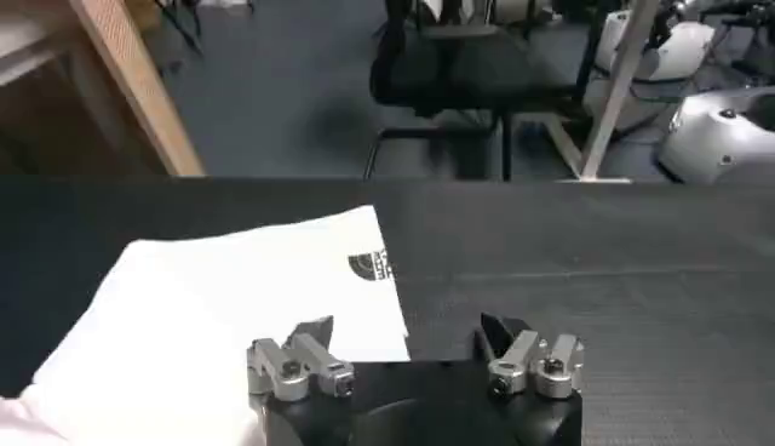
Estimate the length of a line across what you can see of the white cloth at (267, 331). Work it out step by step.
Physical size ≈ 20.6 cm
Edge pixels: (41, 366), (399, 311)
Size in the image = √((399 - 41)² + (366 - 311)²) = 362 px
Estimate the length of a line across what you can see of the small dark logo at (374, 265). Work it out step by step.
Physical size ≈ 2.3 cm
Edge pixels: (353, 270), (387, 263)
Size in the image = √((387 - 353)² + (270 - 263)²) = 35 px
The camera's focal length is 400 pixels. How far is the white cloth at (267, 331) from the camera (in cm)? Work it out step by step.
Depth = focal length · physical size / size in the image = 400 · 20.6 / 362 = 22.8 cm
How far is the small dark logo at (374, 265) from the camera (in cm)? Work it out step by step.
Depth = focal length · physical size / size in the image = 400 · 2.3 / 35 = 26.3 cm
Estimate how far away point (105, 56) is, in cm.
73.5
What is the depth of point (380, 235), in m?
0.28
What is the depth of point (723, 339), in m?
0.22
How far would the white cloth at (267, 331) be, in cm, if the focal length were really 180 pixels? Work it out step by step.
Depth = focal length · physical size / size in the image = 180 · 20.6 / 362 = 10.2 cm
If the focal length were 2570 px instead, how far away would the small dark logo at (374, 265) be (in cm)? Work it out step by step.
Depth = focal length · physical size / size in the image = 2570 · 2.3 / 35 = 168.9 cm
